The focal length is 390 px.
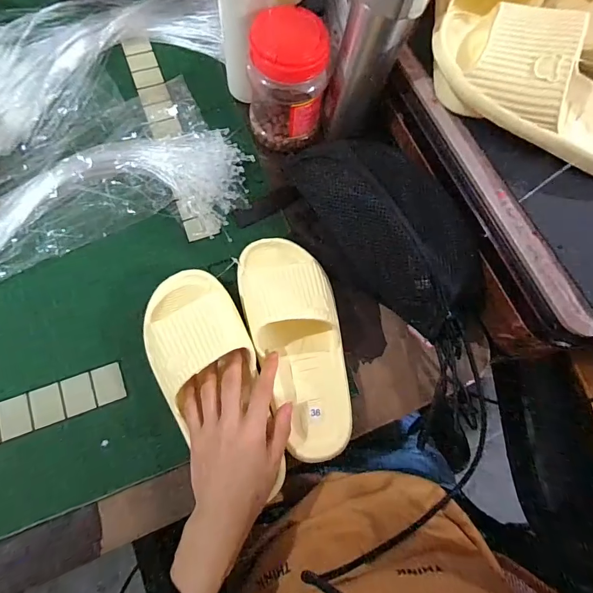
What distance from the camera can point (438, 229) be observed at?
0.453 m

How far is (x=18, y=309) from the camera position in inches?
17.67

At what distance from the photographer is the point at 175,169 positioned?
48.1 cm

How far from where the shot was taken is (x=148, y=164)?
482 mm

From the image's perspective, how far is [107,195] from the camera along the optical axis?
1.559ft

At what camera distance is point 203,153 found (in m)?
0.480

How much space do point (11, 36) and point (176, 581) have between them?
66.6cm

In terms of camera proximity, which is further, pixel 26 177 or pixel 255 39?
pixel 26 177

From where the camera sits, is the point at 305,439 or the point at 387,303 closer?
the point at 305,439

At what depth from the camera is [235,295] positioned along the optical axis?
0.451 metres

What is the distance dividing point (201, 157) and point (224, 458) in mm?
343

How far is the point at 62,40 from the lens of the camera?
52.4cm

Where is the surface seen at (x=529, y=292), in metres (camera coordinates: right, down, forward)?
(0.234, -0.004, 0.394)

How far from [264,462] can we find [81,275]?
30.0cm

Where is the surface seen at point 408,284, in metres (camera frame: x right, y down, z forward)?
(0.132, -0.014, 0.463)

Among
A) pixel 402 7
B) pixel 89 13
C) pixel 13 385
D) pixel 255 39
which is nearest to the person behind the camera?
pixel 402 7

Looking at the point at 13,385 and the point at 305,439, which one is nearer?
the point at 305,439

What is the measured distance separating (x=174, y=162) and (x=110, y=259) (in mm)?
141

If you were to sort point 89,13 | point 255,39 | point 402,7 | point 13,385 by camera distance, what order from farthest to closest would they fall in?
point 89,13 > point 13,385 > point 255,39 > point 402,7

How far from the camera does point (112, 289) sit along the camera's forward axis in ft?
1.517

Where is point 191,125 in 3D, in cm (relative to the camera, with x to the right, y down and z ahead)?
(-13.1, -21.5, 49.3)

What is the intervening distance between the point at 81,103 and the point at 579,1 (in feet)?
1.931

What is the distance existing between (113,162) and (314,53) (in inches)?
10.55
